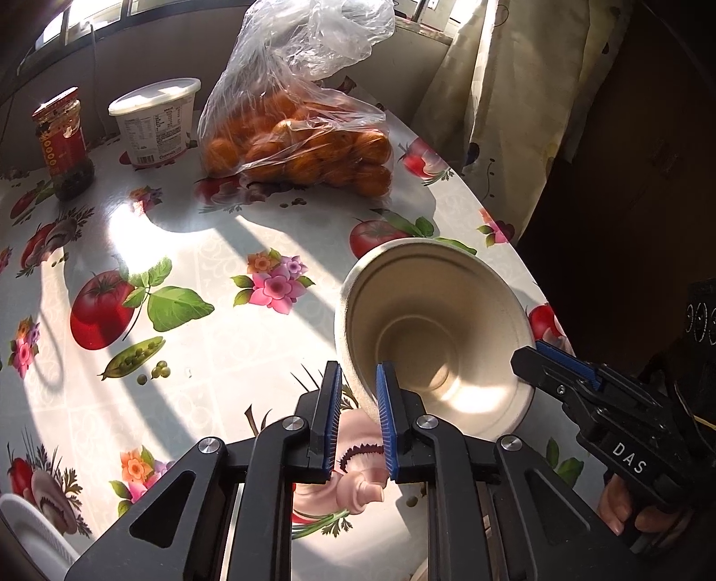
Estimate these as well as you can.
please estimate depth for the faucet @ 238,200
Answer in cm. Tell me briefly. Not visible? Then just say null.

null

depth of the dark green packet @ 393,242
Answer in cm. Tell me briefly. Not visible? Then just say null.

null

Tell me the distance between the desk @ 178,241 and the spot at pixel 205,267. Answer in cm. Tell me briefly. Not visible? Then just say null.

The real-world distance between the desk @ 178,241 and the spot at pixel 205,267 is approximately 4.0cm.

